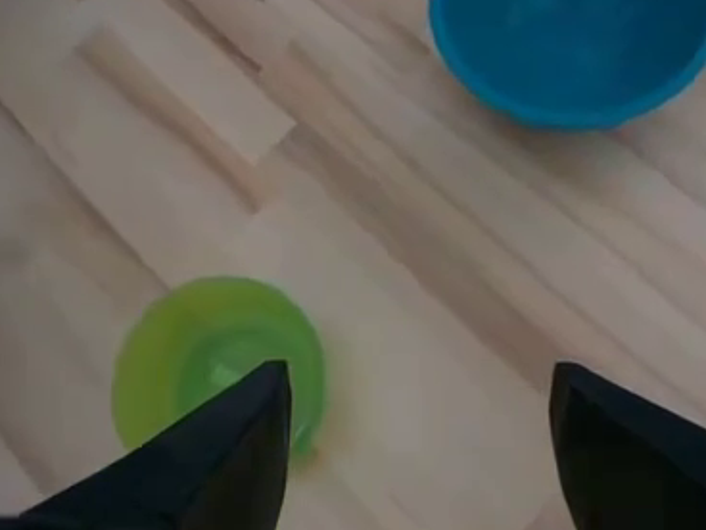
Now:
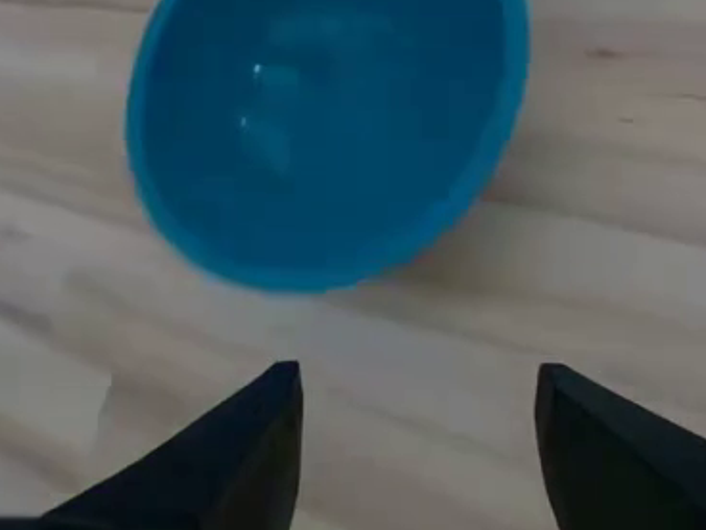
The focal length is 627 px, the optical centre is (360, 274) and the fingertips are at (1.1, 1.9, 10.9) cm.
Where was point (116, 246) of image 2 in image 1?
[340, 41]
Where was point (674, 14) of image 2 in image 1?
out of view
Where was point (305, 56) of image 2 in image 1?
out of view
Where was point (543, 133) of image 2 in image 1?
[670, 116]
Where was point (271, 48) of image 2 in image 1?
out of view
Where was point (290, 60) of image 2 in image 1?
out of view
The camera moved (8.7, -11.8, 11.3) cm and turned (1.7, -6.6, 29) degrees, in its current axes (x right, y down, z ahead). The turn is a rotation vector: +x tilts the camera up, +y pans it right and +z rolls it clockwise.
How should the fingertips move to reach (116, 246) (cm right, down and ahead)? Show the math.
Match in image 1: (340, 41)
Lens distortion: small
Without the rotation = (340, 41) rotated by (-1.7, 6.6, -29) degrees = (305, 83)
Disparity in x = 305 - 116 = 189 px
Pixels from centre = 305 - 360 = -55 px
Depth = (focal length · move right - pixels from centre · move ahead) / disparity = (627 · 8.7 - (-55) · 11.3) / 189 = (5454.9 - (-621.5)) / 189 = 6076.4 / 189 = 32.2 cm
Right of the camera = (x - centre x) · depth / focal length = (116 - 360) · 32.2 / 627 = -12.5 cm
Down from the camera = (y - centre y) · depth / focal length = (246 - 274) · 32.2 / 627 = -1.4 cm
Offset = (right, down, depth) - fingertips = (-12.5, -1.4, 32.2) - (1.1, 1.9, 10.9) = (-13.6, -3.3, 21.3) cm
Is that point where the fingertips would close? no
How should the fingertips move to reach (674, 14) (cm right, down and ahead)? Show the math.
Match in image 1: out of view, so can't triangulate
Depth by eye ≈ 23.4 cm
Right of the camera = (x - centre x) · depth / focal length = (674 - 360) · 23.4 / 627 = 11.7 cm
Down from the camera = (y - centre y) · depth / focal length = (14 - 274) · 23.4 / 627 = -9.7 cm
Offset = (right, down, depth) - fingertips = (11.7, -9.7, 23.4) - (1.1, 1.9, 10.9) = (10.6, -11.6, 12.5) cm
Is that point where the fingertips would close? no
